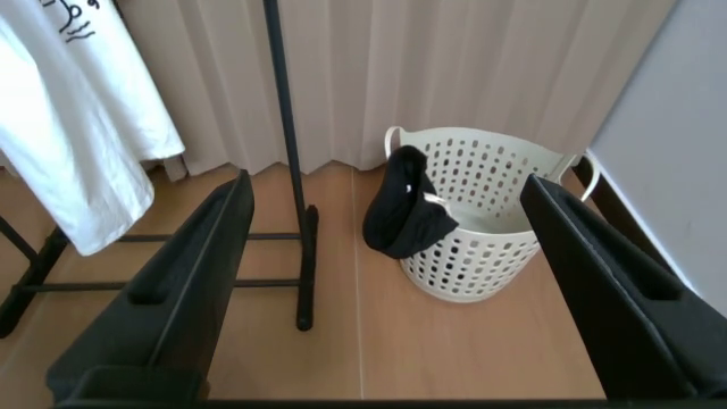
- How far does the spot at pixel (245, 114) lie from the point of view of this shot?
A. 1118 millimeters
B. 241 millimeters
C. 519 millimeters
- A. 1118 millimeters
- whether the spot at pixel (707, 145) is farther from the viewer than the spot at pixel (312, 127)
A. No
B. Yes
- A. No
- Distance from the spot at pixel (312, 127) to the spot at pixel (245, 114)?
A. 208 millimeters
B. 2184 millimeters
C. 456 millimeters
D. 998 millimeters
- A. 208 millimeters
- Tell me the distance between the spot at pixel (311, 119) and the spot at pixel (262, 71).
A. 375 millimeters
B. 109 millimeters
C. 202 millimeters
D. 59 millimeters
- C. 202 millimeters
